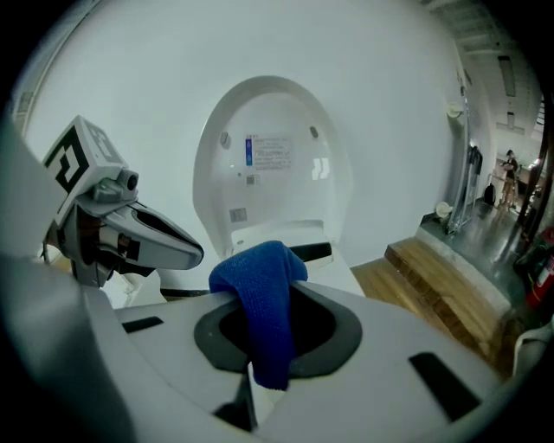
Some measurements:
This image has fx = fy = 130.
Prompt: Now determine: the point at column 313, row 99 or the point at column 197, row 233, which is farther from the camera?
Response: The point at column 197, row 233

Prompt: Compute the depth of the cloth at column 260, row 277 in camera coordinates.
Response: Approximately 7.9 centimetres

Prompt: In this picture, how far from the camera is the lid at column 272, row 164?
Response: Approximately 37.5 centimetres

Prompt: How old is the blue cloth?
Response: Can't tell from the photo.

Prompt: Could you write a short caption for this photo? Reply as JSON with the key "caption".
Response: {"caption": "A gripper holds a blue cloth in front of a toilet with its lid raised"}

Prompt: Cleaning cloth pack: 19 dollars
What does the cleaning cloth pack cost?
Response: The cleaning cloth pack costs 19 dollars.

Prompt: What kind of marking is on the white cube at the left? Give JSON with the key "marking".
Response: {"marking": "black and white square fiducial-style pattern"}

